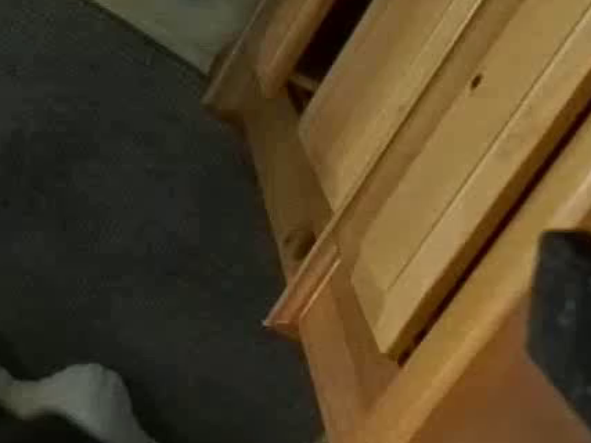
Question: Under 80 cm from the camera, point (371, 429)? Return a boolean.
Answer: true

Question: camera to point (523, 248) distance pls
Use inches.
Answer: 19.8 in

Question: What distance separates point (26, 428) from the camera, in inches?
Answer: 3.8 in

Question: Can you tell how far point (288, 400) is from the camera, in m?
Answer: 1.637 m

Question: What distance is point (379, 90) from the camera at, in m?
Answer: 0.825 m

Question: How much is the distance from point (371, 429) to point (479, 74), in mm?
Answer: 247 mm

